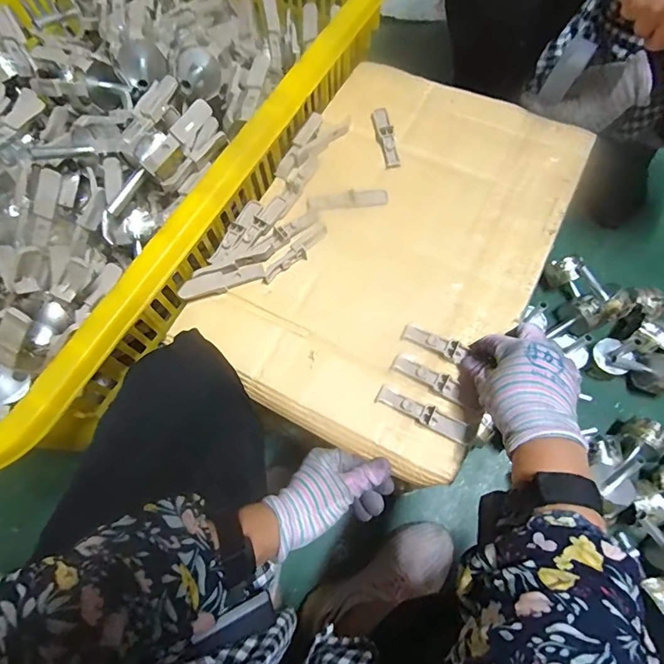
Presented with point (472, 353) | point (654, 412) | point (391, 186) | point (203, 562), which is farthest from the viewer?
point (654, 412)

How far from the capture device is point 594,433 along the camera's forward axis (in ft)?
2.145

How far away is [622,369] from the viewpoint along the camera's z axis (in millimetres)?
679

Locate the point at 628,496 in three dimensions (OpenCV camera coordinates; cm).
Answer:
(39.8, 22.0, 56.8)

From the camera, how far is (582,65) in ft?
1.806

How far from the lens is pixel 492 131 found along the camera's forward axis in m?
0.564

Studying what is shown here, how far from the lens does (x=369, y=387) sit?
1.459ft

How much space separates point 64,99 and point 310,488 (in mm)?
630

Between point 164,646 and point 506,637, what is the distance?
0.242 metres

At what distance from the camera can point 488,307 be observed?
47.2 centimetres

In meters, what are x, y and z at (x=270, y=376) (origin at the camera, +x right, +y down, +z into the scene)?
(-0.066, 0.047, 0.453)

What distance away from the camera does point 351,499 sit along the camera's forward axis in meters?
0.392

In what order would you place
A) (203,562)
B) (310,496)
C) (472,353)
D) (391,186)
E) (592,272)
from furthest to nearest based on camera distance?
(592,272) → (391,186) → (472,353) → (310,496) → (203,562)

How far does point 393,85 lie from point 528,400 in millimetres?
490

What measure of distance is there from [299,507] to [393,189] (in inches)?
15.32

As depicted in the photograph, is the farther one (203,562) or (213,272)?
(213,272)

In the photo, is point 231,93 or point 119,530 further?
point 231,93

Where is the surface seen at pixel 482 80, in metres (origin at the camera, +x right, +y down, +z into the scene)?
(0.249, -0.415, 0.698)

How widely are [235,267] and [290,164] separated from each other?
6.56 inches

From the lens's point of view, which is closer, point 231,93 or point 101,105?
point 231,93

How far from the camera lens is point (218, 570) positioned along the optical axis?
0.327 m

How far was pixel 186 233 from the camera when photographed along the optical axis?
404 mm

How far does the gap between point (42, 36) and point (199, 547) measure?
2.646ft
